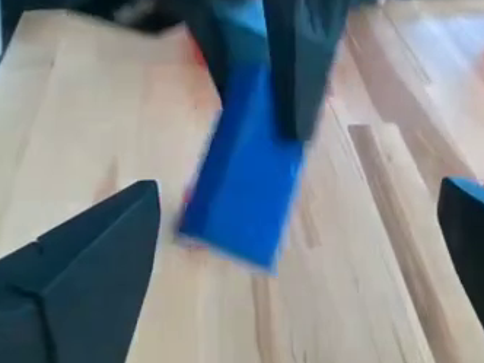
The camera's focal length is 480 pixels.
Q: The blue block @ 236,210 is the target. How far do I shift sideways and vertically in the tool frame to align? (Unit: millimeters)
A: left: 19 mm, then down: 23 mm
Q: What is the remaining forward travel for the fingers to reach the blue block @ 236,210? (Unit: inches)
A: 1.2 in
